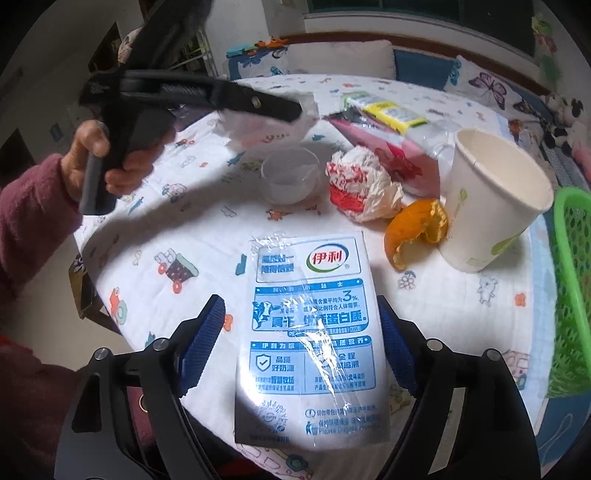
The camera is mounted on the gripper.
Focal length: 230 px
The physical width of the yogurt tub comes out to 6 centimeters.
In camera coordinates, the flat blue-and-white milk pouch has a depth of 9 centimeters.
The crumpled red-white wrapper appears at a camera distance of 15 centimeters.
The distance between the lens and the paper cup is 8 centimeters.
